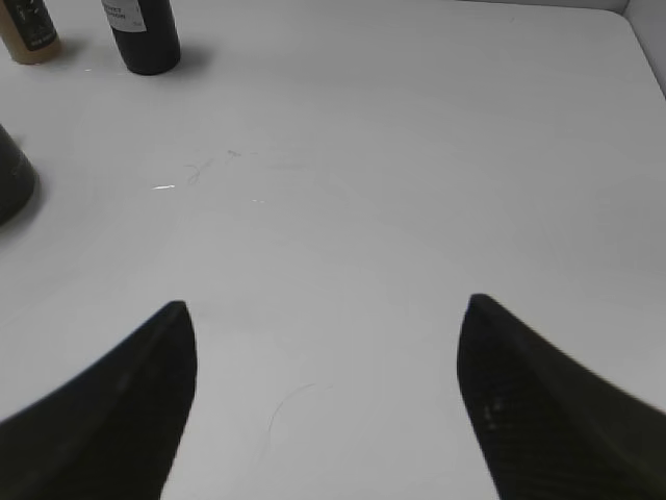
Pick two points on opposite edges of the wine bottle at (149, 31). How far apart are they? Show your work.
Physical size: about 5.7 cm
Endpoints: (116, 40), (174, 26)
Size in pixels = sqrt((174 - 116)^2 + (40 - 26)^2) = 60 px
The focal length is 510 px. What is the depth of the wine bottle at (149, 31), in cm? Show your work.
Depth = focal length * physical size / size in pixels = 510 * 5.7 / 60 = 48.5 cm
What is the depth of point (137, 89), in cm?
50.7
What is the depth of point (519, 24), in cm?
58.4
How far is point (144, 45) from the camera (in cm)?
49.5
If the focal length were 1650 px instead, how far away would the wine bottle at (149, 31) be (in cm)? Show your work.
Depth = focal length * physical size / size in pixels = 1650 * 5.7 / 60 = 156.8 cm
